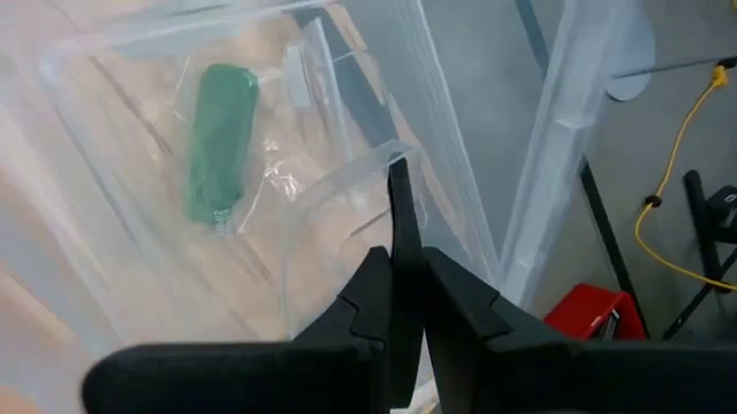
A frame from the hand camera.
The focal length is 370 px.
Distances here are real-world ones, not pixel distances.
The straight-line distance between point x=318, y=255 and point x=76, y=173 is 19.6 cm.
The distance from the camera to point x=289, y=251 is 33.8 cm.
The vector from point x=55, y=366 to point x=379, y=309 has a length of 32.8 cm.
The z-distance from the camera to point x=628, y=84 is 171.7 cm.
